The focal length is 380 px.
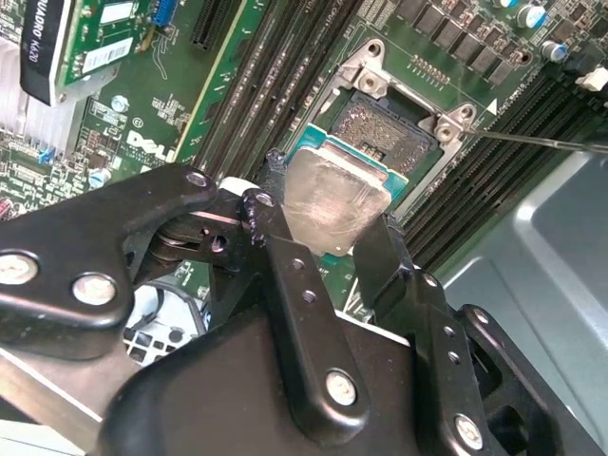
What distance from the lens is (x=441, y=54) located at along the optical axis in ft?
0.554

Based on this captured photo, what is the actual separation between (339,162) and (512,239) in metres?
0.129

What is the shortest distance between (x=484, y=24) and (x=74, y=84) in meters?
0.164

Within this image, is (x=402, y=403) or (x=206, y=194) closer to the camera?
(x=402, y=403)

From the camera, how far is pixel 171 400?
0.174 feet

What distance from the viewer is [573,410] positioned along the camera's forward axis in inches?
5.75

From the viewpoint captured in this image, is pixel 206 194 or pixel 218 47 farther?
pixel 218 47

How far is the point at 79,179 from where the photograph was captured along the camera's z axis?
0.681 feet

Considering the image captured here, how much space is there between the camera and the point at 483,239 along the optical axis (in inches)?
8.86

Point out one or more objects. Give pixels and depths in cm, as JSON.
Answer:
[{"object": "cpu", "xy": [334, 201], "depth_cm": 14.5}]

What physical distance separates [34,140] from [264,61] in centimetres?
12.1

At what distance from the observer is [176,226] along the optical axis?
0.322 ft

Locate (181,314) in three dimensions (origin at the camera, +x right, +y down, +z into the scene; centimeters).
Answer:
(-9.2, 6.8, 28.8)

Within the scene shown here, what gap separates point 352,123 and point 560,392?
14.7cm

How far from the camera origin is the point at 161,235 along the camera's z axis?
3.83 inches

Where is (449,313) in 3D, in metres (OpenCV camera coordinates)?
(0.044, 0.026, 0.111)

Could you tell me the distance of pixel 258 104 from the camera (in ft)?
0.593
